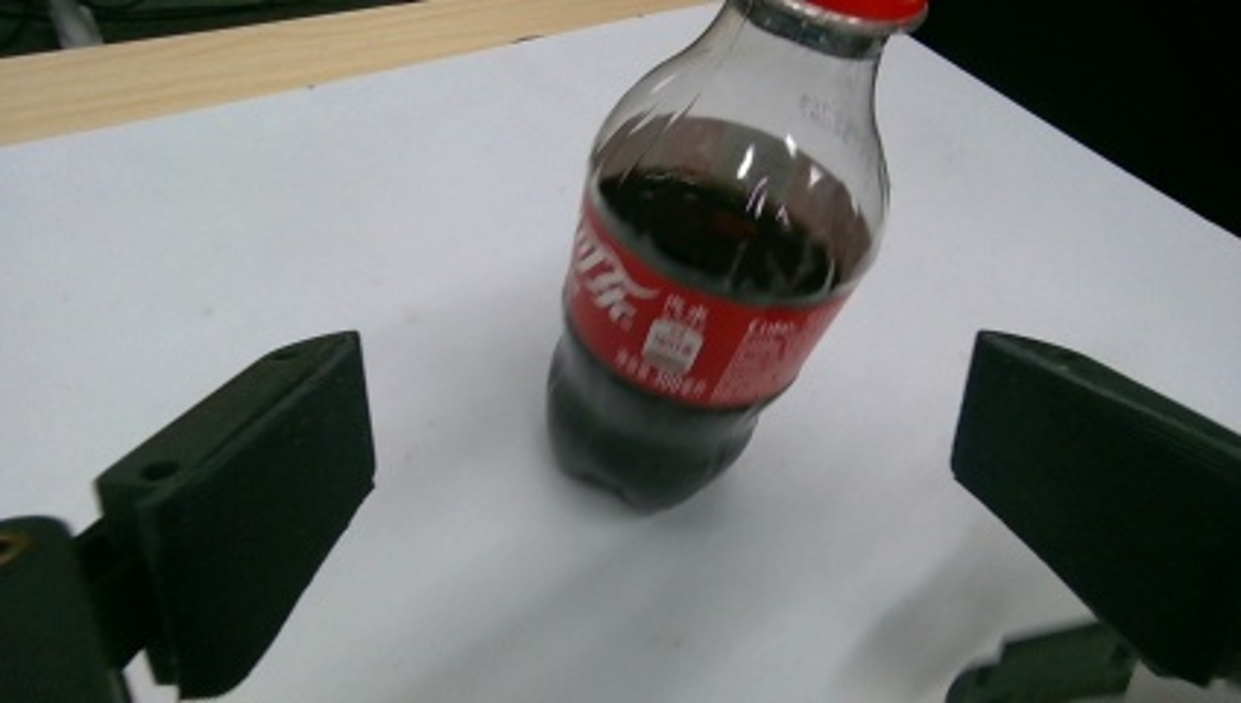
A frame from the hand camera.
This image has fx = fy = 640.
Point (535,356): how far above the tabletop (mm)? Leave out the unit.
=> 0
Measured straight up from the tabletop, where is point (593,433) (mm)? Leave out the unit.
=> 33
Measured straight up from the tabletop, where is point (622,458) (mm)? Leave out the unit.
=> 30
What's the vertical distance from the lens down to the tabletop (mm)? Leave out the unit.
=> 177
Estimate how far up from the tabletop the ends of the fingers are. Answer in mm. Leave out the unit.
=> 86
